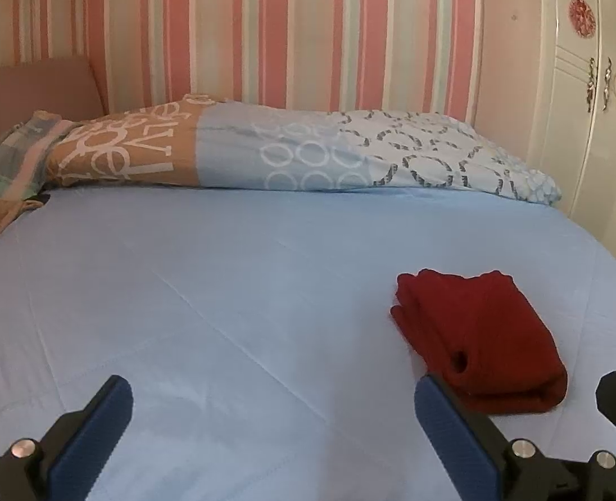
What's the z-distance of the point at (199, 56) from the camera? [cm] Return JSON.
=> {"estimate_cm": 163.1}
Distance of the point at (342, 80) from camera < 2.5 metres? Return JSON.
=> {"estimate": true}
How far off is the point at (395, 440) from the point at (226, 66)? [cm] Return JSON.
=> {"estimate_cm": 188.9}
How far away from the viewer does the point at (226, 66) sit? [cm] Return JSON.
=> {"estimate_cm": 167.5}
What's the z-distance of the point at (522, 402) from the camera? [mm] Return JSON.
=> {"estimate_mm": 356}
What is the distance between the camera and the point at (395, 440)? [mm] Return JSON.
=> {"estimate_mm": 342}
